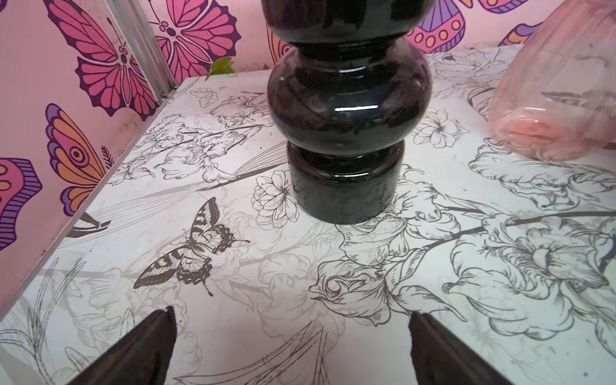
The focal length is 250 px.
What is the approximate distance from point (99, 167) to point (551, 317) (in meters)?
0.494

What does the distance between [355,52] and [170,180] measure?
23.0 cm

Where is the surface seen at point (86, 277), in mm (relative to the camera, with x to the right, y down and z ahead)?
(-186, 66, 198)

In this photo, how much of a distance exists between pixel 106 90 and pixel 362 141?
1.355 ft

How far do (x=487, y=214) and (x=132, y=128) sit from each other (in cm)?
49.7

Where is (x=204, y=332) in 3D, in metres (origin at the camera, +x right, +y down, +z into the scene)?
(-0.070, 0.087, 0.165)

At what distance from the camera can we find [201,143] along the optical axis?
297 mm

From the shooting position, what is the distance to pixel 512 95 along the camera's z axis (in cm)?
22.2

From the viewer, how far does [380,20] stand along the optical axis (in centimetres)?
10.9

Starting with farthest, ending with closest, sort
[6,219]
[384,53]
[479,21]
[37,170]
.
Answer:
[479,21] → [37,170] → [6,219] → [384,53]

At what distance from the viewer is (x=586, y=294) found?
0.531 feet

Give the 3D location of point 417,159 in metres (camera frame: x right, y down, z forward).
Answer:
(0.103, -0.030, 0.246)

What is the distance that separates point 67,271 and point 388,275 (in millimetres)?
263

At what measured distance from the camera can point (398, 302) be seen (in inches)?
6.61

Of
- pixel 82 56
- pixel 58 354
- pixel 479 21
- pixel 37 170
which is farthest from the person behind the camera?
pixel 479 21

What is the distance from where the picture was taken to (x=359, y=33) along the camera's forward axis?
0.364 ft

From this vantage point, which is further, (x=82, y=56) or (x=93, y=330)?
(x=82, y=56)

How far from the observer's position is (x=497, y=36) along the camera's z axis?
0.364 metres

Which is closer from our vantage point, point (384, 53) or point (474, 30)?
point (384, 53)

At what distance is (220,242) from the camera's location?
0.680ft

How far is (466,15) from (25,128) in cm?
56.2

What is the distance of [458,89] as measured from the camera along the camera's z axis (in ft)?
1.028
